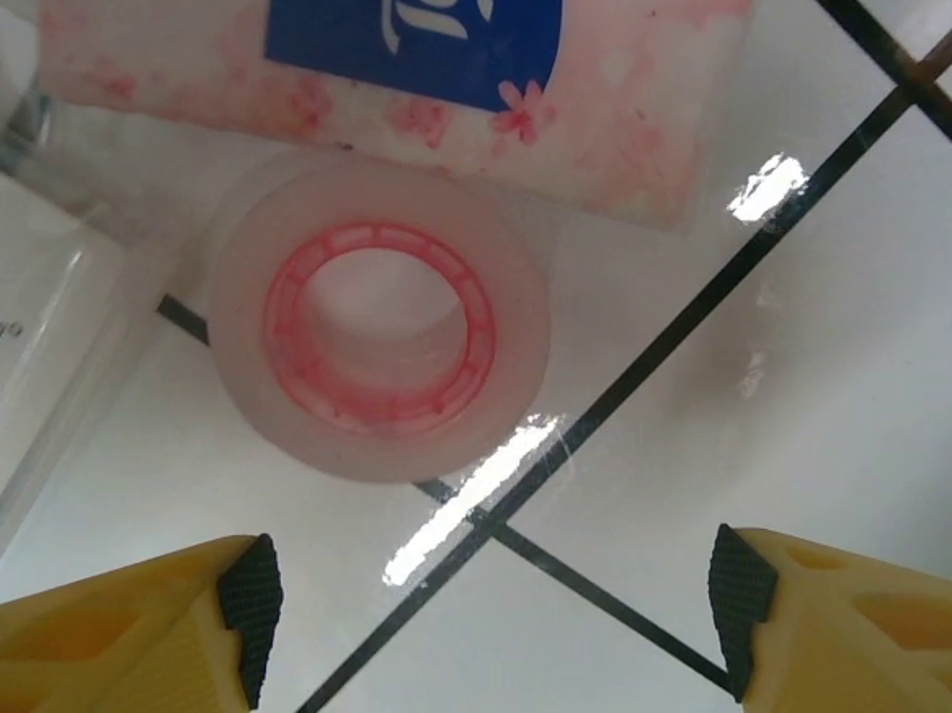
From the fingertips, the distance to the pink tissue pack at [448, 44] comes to 6.9 centimeters.
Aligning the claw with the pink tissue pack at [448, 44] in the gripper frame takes 0.5 centimeters to the left and 6.9 centimeters up.
